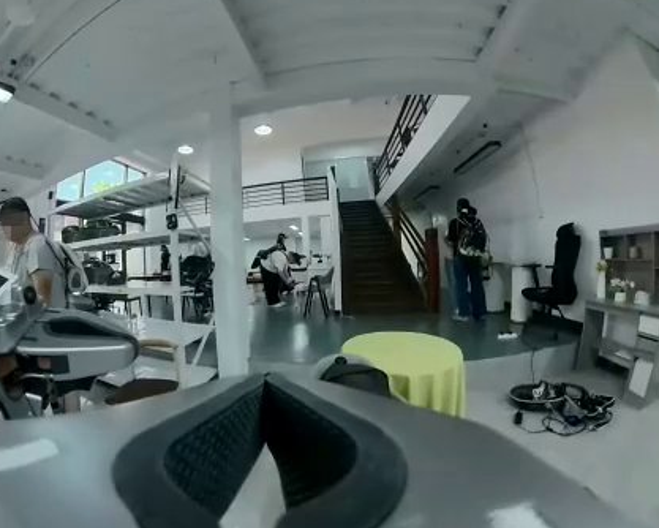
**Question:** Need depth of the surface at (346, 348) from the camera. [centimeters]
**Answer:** The depth is 126.4cm.

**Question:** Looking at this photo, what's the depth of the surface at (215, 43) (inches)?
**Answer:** Approximately 50.0in.

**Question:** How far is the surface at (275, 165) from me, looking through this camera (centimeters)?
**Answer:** 766.0cm from the camera.

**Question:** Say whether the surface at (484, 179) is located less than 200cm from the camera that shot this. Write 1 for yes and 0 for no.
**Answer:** 0

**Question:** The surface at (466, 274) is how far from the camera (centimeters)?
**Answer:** That's 322.0cm.

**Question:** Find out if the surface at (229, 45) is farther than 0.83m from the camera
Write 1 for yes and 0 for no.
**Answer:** 1

